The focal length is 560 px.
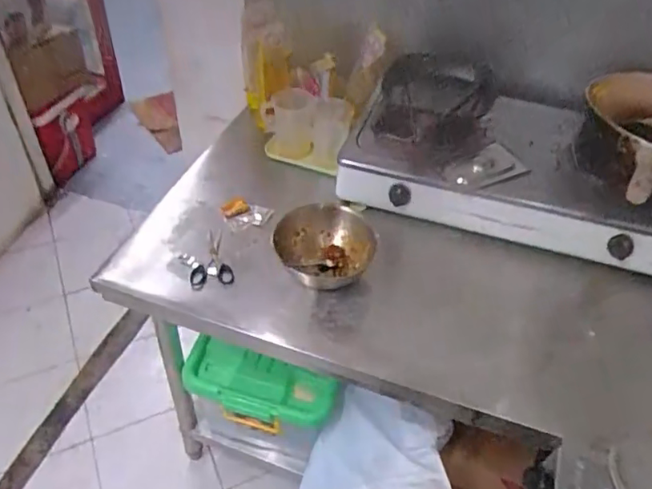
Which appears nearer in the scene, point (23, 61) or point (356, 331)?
point (356, 331)

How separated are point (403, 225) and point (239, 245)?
0.35 meters

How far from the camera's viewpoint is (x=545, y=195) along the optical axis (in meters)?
1.11

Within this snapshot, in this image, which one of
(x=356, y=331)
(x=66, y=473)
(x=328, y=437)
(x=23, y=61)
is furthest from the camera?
(x=23, y=61)

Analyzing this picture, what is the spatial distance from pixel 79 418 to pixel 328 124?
114.6 cm

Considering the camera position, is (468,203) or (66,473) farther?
(66,473)

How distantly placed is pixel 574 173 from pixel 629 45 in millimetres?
384

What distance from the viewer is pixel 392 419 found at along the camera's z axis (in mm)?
1235

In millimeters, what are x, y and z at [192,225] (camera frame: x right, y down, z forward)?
(-267, -38, 1124)

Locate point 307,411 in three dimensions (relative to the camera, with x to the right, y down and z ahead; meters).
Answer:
(-0.041, 0.359, 1.207)

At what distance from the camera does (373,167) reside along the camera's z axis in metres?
1.12

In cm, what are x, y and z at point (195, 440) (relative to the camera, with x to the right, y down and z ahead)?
(-35.0, 52.6, 150.8)

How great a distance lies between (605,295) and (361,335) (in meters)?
0.48

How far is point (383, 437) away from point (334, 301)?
0.40 m

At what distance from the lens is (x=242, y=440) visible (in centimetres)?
146.4

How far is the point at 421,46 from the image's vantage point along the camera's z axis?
1.09 metres

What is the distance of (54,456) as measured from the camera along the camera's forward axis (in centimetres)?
154.2

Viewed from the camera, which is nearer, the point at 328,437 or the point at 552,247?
the point at 552,247

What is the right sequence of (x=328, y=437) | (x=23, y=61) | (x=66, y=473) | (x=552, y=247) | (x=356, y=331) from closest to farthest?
(x=356, y=331) < (x=552, y=247) < (x=328, y=437) < (x=66, y=473) < (x=23, y=61)

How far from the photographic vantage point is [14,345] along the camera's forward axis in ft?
6.07

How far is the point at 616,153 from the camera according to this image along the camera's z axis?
104.6 cm

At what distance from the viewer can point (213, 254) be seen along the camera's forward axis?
1053mm

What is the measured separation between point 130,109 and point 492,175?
77.74 inches
